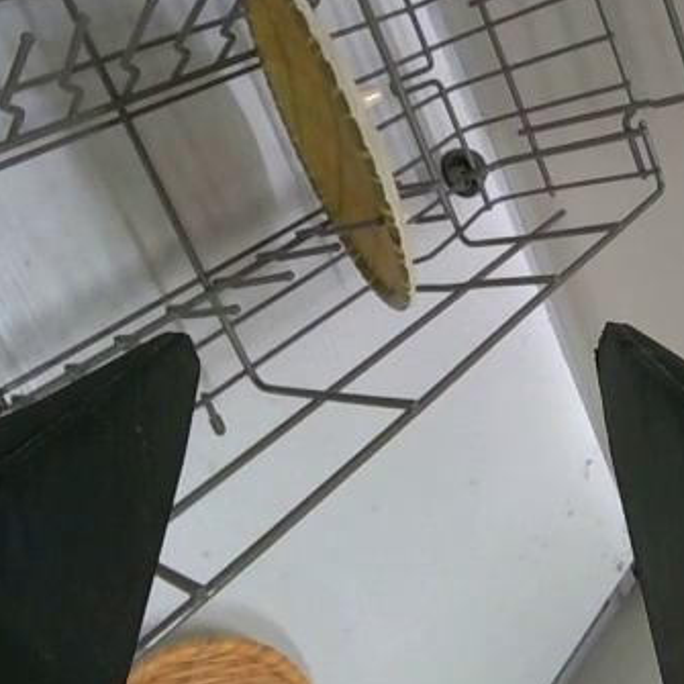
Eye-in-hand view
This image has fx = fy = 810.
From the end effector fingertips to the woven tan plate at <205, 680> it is 35.1 cm.
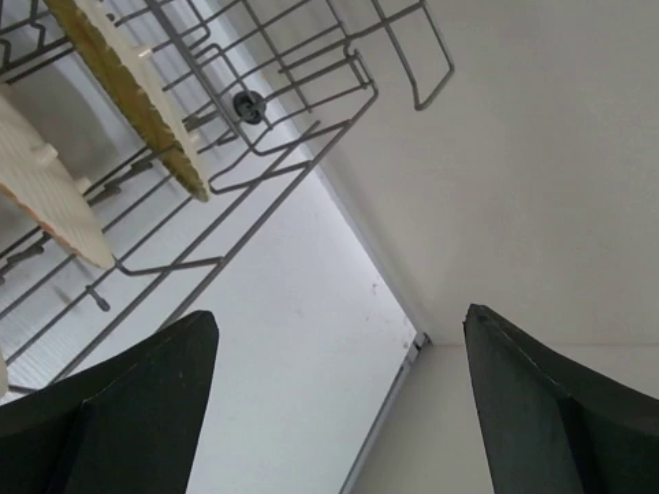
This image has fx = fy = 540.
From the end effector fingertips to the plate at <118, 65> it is 19.8 cm.
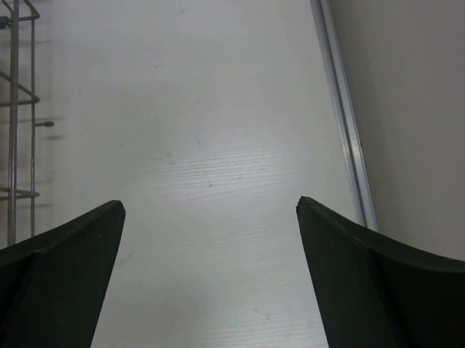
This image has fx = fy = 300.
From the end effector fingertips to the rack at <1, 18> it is 38.4 cm.
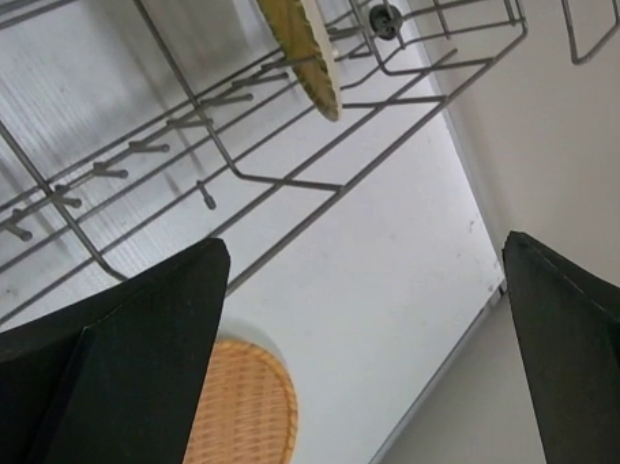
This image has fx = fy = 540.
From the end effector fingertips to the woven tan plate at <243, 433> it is 37.5 cm.
